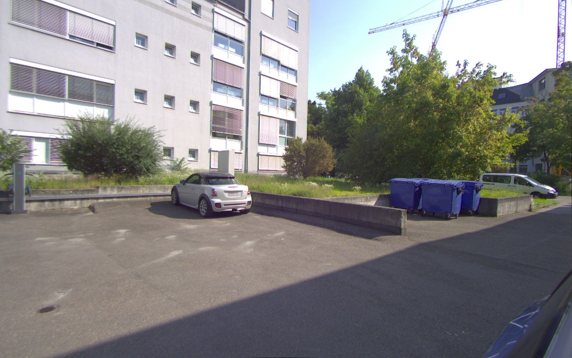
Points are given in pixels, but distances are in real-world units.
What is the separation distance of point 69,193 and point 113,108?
7.45 m

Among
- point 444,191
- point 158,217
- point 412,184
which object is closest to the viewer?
point 158,217

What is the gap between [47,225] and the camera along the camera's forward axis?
736 cm

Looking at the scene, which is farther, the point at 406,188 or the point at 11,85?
the point at 11,85

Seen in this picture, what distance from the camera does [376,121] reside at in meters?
17.3

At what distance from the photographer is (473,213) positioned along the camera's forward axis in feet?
37.5

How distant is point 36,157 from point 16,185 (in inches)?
247

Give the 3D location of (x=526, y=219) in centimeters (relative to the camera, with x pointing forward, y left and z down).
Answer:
(1059, -873, 151)

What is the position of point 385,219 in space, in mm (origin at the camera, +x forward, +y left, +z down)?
(7216, -2515, 1021)

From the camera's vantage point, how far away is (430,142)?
1507cm

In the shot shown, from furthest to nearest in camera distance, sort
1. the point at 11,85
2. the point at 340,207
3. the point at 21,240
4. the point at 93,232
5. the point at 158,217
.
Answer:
the point at 11,85 > the point at 158,217 > the point at 340,207 > the point at 93,232 > the point at 21,240

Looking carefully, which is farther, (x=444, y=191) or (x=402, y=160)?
(x=402, y=160)

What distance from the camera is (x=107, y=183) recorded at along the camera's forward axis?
11.4 meters

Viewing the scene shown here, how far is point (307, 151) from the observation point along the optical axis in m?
20.9

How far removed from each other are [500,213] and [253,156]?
16062 millimetres

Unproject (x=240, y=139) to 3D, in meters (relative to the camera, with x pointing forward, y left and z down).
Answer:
(22.28, 3.10, -2.62)

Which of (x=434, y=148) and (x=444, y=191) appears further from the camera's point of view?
(x=434, y=148)

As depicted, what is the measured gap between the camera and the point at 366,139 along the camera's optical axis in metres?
16.9

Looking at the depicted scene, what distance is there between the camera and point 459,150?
47.8 ft

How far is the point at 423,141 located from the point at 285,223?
398 inches

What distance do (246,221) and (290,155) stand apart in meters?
12.7

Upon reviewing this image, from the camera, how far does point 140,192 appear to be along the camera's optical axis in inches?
464

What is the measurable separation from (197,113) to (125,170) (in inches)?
327
